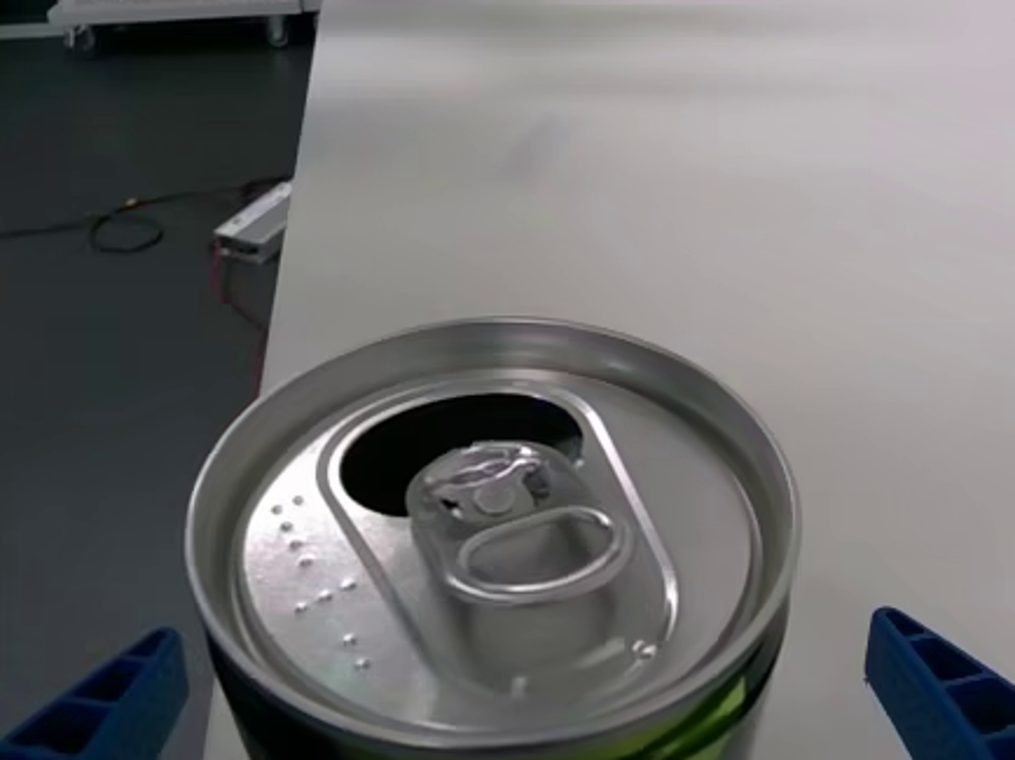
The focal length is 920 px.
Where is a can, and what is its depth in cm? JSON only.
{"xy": [501, 676], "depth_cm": 6.8}
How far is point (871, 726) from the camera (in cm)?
17.4
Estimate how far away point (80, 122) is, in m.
2.603
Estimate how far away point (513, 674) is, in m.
0.068
